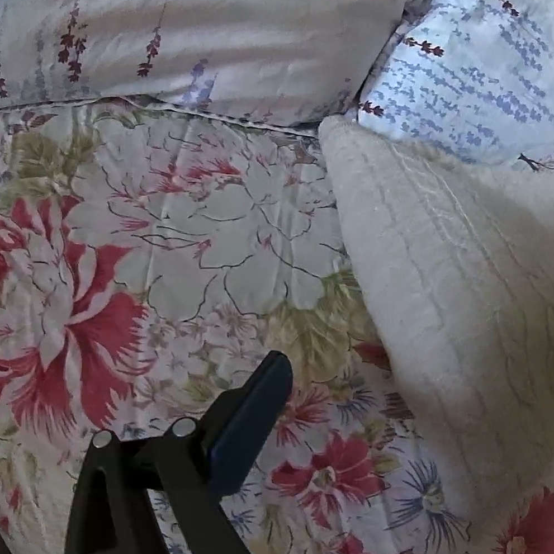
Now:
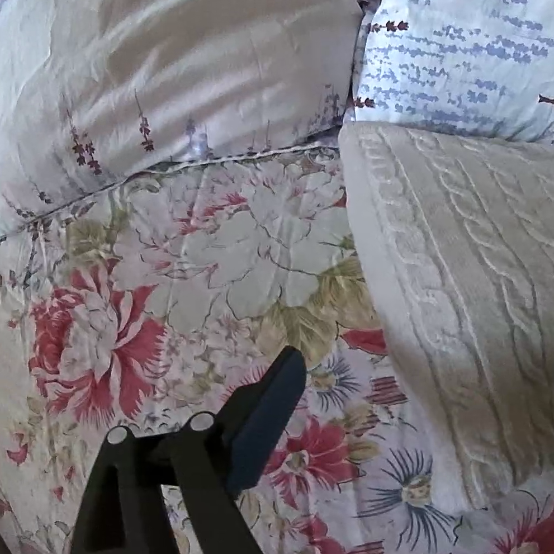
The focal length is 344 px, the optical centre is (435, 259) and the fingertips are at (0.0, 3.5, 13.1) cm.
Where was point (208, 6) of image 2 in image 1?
out of view
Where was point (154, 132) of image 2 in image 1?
[162, 57]
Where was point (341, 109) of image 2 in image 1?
[345, 106]
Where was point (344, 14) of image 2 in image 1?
[390, 16]
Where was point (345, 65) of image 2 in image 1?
[368, 65]
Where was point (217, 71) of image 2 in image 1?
[265, 20]
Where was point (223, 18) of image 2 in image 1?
out of view
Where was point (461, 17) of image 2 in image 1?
[488, 63]
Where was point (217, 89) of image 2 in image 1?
[254, 39]
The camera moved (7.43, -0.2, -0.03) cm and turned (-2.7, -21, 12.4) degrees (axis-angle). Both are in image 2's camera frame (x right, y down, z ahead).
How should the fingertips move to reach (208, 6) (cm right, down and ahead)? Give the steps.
In image 1: out of view, so can't triangulate
Depth by eye ≈ 14.2 cm
Right of the camera ≈ -15.0 cm
Down from the camera ≈ -16.7 cm
From the fingertips = (right, down, depth) − fingertips = (-15.0, -16.7, 14.2) − (0.0, 3.5, 13.1) = (-15.0, -20.2, 1.1) cm
Would the fingertips close on that exact spot? no
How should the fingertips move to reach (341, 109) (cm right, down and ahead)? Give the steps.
In image 1: (345, 106)
Lens distortion: large, but it has little effect on this depth
With the camera's turn undone = (345, 106) rotated by (2.7, 21, -12.4) degrees = (440, 102)
Disparity in x = 440 − 341 = 99 px
Pixels from centre = 440 − 435 = 5 px
Depth = (focal length × move right − pixels from centre × move ahead) ÷ disparity = (344 × 7.43 − 5 × (-0.03)) ÷ 99 = (2555.92 − (-0.15)) ÷ 99 = 2556.07 ÷ 99 = 25.8 cm
Right of the camera ≈ -7.8 cm
Down from the camera ≈ -12.5 cm
From the fingertips = (right, down, depth) − fingertips = (-7.8, -12.5, 25.8) − (0.0, 3.5, 13.1) = (-7.8, -16.0, 12.7) cm
Would the fingertips close on that exact spot? no
